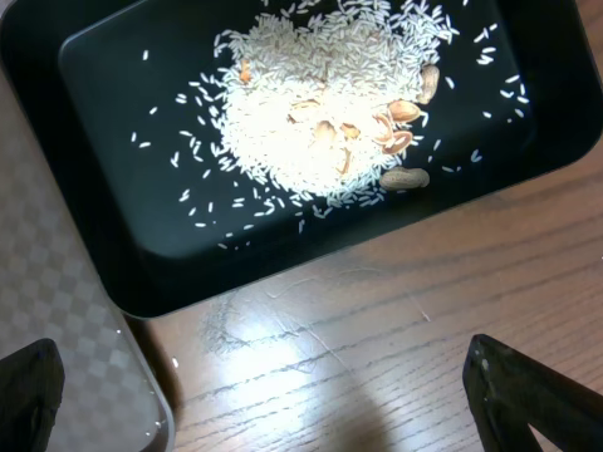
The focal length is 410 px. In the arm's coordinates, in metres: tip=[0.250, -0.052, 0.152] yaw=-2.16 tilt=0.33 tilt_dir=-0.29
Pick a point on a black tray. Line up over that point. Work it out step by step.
Black tray: pixel (165, 268)
Spot straight below the gripper: (280, 256)
Error right in the image: about -0.076 m
Error up in the image: about -0.014 m
Image right, in the arm's axes = (cos(yaw), sin(yaw)) = (cos(-2.16), sin(-2.16)) = (-0.556, -0.831)
Image up, in the arm's axes = (-sin(yaw), cos(yaw)) = (0.831, -0.556)
Move = error right * image right + error up * image up = -0.076 * (-0.556, -0.831) + (-0.014) * (0.831, -0.556) = (0.031, 0.071) m
Target = tip + move = (0.250, -0.052) + (0.031, 0.071) = (0.281, 0.019) m
Distance to move = sqrt(0.031^2 + 0.071^2) = 0.077 m
Already lined up (within 0.02 m)? 0.077 >= 0.02, so no
